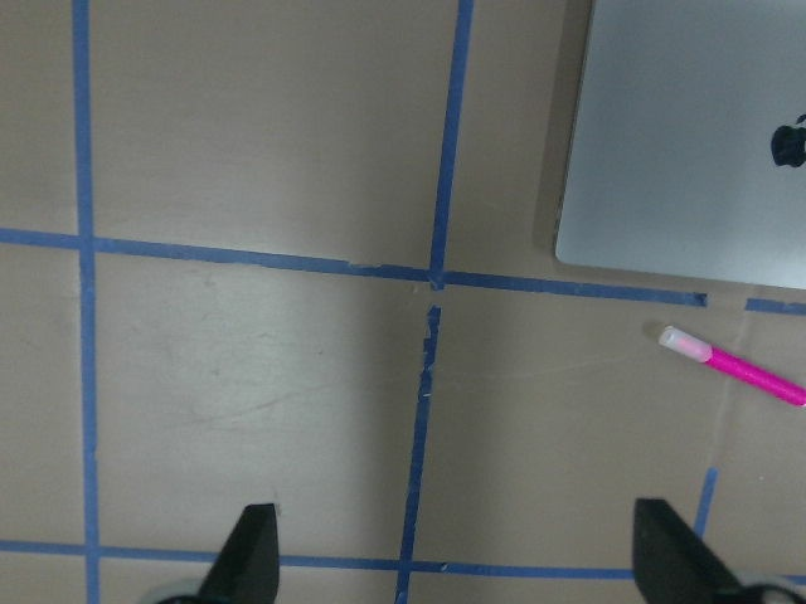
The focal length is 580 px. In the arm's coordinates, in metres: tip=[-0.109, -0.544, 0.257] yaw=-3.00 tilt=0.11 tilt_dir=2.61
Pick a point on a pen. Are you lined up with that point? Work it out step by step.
Pen: at (673, 339)
Where the gripper would land: (394, 317)
Gap right in the picture ≈ 0.207 m
Gap up in the picture ≈ -0.022 m
Picture right, in the arm's axes = (cos(yaw), sin(yaw)) = (cos(-3.00), sin(-3.00)) = (-0.990, -0.141)
Picture up, in the arm's axes = (-sin(yaw), cos(yaw)) = (0.141, -0.990)
Move = gap right × picture right + gap up × picture up = 0.207 × (-0.990, -0.141) + (-0.022) × (0.141, -0.990) = (-0.208, -0.007) m
New position = tip + move = (-0.109, -0.544) + (-0.208, -0.007) = (-0.317, -0.551) m
Length of the move = √((-0.208)² + (-0.007)²) = 0.208 m
Lined up (within 0.02 m)? 0.208 ≥ 0.02, so no
